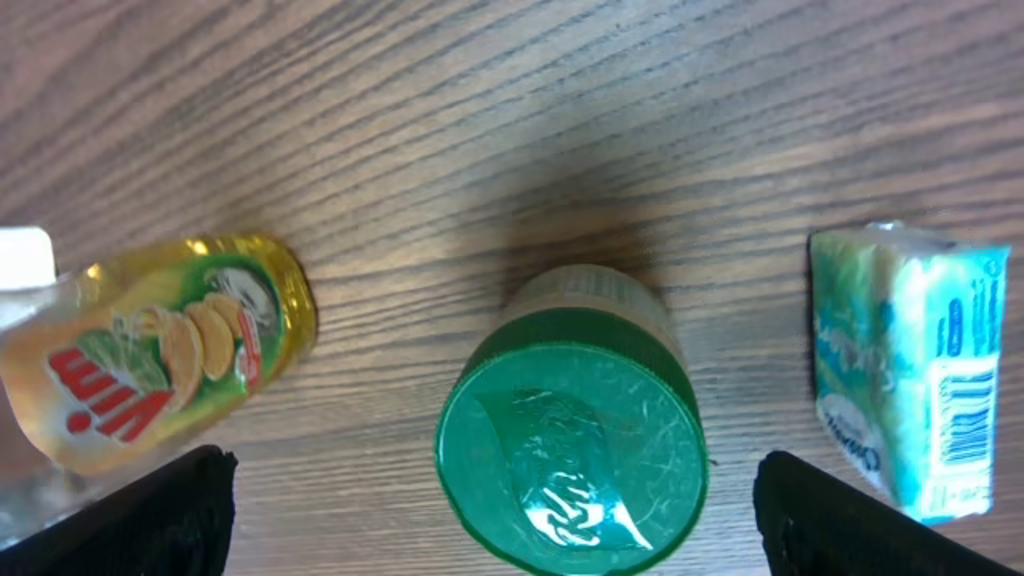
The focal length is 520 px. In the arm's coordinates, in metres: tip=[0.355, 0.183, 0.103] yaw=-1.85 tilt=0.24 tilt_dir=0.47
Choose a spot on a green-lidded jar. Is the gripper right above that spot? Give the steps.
Green-lidded jar: pixel (570, 448)
Where the gripper would land: (527, 405)
Gap right in the image ≈ 0.011 m
Gap up in the image ≈ -0.010 m
Image right, in the arm's axes = (cos(yaw), sin(yaw)) = (cos(-1.85), sin(-1.85)) = (-0.276, -0.961)
Image up, in the arm's axes = (-sin(yaw), cos(yaw)) = (0.961, -0.276)
Move = gap right × image right + gap up × image up = 0.011 × (-0.276, -0.961) + (-0.010) × (0.961, -0.276) = (-0.013, -0.008) m
Goal = tip + move = (0.355, 0.183) + (-0.013, -0.008) = (0.342, 0.175) m
Distance to move = √((-0.013)² + (-0.008)²) = 0.015 m
Lined up (within 0.02 m)? 0.015 < 0.02, so yes
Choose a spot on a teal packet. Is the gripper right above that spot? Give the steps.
Teal packet: pixel (908, 285)
Where the gripper would land: (527, 405)
Gap right in the image ≈ 0.093 m
Gap up in the image ≈ 0.025 m
Image right, in the arm's axes = (cos(yaw), sin(yaw)) = (cos(-1.85), sin(-1.85)) = (-0.276, -0.961)
Image up, in the arm's axes = (-sin(yaw), cos(yaw)) = (0.961, -0.276)
Move = gap right × image right + gap up × image up = 0.093 × (-0.276, -0.961) + 0.025 × (0.961, -0.276) = (-0.002, -0.096) m
Goal = tip + move = (0.355, 0.183) + (-0.002, -0.096) = (0.353, 0.087) m
Distance to move = √((-0.002)² + (-0.096)²) = 0.096 m
Lined up (within 0.02 m)? 0.096 ≥ 0.02, so no
